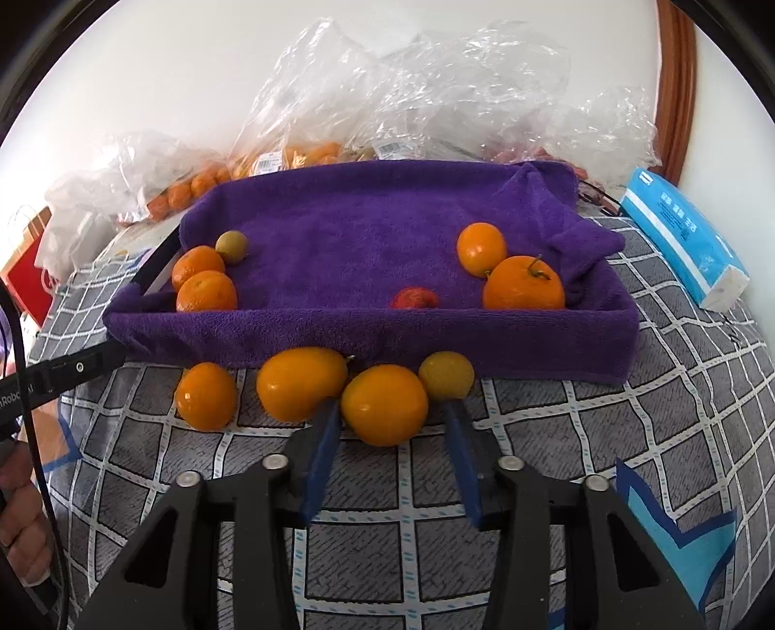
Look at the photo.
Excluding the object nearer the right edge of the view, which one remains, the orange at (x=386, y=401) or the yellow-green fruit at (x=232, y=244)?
the yellow-green fruit
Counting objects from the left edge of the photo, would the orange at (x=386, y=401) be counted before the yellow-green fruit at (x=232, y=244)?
no
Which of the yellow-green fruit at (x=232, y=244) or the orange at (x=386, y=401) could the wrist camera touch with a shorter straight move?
the orange
